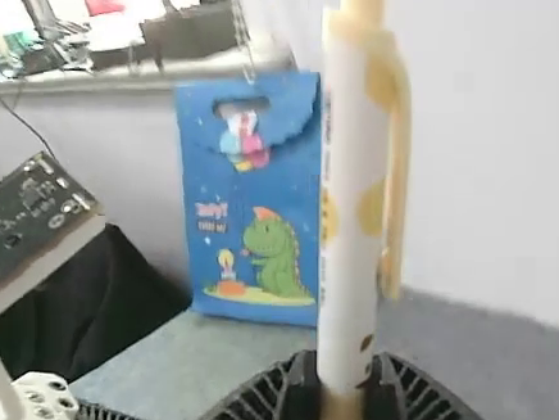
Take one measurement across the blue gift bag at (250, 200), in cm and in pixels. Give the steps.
Real size ≈ 27.9 cm
Edges: (247, 81), (254, 320)
Size in pixels = √((254 - 247)² + (320 - 81)²) = 239 px
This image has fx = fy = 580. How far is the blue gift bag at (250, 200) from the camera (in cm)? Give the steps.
Depth = focal length · real size / size in pixels = 580 · 27.9 / 239 = 67.7 cm
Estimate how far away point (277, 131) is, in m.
0.66
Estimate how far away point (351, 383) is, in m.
0.12
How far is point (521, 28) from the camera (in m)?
0.49
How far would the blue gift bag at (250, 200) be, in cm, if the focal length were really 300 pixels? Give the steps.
Depth = focal length · real size / size in pixels = 300 · 27.9 / 239 = 35.0 cm
